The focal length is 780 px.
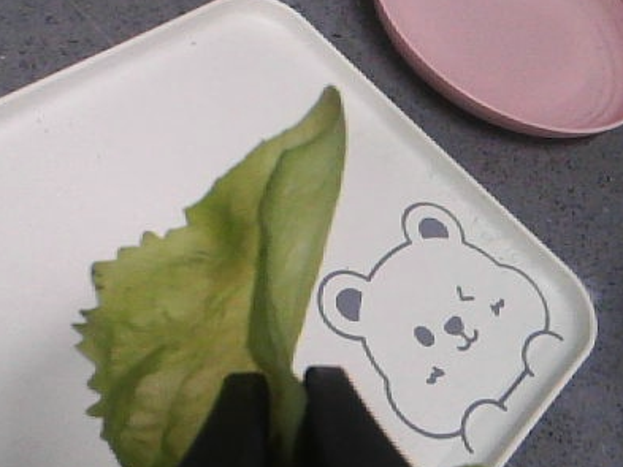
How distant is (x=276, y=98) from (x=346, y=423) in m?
0.341

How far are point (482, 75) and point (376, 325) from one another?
0.198m

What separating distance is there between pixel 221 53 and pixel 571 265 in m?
0.225

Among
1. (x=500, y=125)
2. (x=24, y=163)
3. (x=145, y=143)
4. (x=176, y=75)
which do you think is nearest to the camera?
(x=24, y=163)

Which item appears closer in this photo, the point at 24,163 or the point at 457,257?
the point at 24,163

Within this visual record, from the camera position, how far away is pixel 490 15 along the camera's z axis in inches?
20.64

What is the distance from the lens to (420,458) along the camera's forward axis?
13.63 inches

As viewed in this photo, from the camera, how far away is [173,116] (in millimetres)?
393

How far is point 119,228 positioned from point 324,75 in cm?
15.7

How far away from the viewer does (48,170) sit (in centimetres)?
35.3

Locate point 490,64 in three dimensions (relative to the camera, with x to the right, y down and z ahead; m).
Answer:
(0.112, -0.106, 0.498)

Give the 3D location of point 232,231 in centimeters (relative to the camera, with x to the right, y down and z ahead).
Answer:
(-1.5, 0.0, 14.4)

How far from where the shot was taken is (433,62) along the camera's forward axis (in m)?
0.478

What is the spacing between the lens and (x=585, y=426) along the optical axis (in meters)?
0.389

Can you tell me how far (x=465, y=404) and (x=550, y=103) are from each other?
220 mm

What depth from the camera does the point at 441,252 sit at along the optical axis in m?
0.409

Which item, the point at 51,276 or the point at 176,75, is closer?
the point at 51,276

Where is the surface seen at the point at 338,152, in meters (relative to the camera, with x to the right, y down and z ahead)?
(0.004, -0.013, 0.128)

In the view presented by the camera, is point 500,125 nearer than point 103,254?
No

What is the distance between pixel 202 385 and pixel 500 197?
334mm

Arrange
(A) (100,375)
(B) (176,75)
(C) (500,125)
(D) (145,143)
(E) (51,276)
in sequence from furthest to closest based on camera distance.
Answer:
(C) (500,125)
(B) (176,75)
(D) (145,143)
(E) (51,276)
(A) (100,375)

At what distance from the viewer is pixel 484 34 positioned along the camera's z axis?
51.2 centimetres

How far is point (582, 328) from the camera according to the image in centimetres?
40.7
